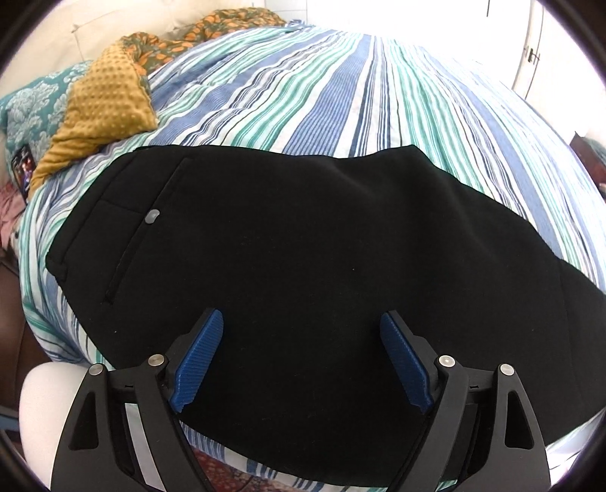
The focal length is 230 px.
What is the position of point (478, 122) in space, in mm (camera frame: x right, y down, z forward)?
(327, -235, 283)

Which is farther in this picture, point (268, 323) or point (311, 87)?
point (311, 87)

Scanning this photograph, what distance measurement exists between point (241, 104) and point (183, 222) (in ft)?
0.832

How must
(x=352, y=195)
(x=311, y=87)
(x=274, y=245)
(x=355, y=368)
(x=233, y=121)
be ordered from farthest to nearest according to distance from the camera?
(x=311, y=87)
(x=233, y=121)
(x=352, y=195)
(x=274, y=245)
(x=355, y=368)

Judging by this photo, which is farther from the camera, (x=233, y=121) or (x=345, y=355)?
(x=233, y=121)

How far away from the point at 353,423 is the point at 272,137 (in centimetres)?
25.6

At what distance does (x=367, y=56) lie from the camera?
1.591 ft

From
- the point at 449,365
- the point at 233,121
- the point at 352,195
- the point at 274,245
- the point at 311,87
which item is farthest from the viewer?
the point at 311,87

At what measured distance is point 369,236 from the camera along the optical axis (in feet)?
0.438

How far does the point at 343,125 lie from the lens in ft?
0.825

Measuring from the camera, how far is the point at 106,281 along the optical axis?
10.6cm

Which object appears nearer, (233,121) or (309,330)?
(309,330)

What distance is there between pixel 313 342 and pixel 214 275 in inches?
2.40

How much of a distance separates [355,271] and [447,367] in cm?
7.2

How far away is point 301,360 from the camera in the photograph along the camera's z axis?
0.098 metres

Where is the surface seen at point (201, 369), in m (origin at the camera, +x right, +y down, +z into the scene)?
(-0.040, 0.048, 0.079)

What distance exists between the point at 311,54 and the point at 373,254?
0.593 m

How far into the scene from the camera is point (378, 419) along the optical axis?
0.272 ft

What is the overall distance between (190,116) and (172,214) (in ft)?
0.794

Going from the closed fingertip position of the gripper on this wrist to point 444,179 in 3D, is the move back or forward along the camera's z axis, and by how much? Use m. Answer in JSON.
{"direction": "forward", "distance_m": 0.025}

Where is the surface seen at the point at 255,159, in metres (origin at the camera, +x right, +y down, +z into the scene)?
(-0.032, -0.064, 0.153)

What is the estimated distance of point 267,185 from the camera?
14.4 centimetres

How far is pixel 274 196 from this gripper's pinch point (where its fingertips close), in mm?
70

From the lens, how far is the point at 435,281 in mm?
117

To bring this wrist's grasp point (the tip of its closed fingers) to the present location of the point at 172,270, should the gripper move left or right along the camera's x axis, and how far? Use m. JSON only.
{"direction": "left", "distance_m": 0.070}

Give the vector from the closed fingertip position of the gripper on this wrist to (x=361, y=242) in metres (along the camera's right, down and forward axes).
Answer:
(0.035, -0.039, 0.001)

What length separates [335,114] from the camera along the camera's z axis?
0.266 meters
